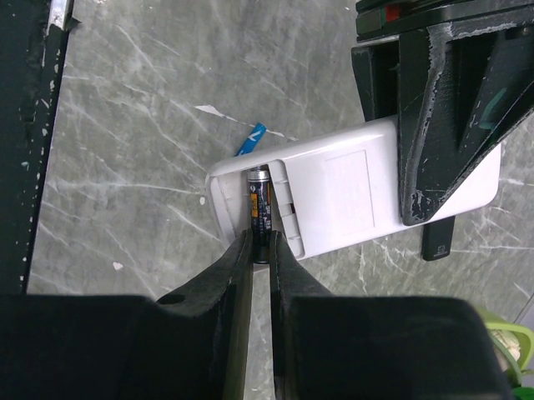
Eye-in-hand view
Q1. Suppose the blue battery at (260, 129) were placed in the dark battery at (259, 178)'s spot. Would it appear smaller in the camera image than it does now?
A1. no

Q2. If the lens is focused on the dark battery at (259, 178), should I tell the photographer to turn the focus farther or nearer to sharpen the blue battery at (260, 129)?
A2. farther

